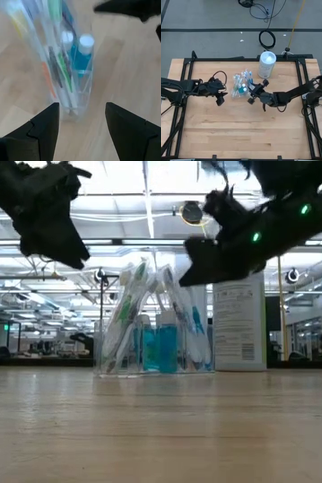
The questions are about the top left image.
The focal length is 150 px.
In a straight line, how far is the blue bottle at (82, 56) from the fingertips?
Close to 13.3 cm.
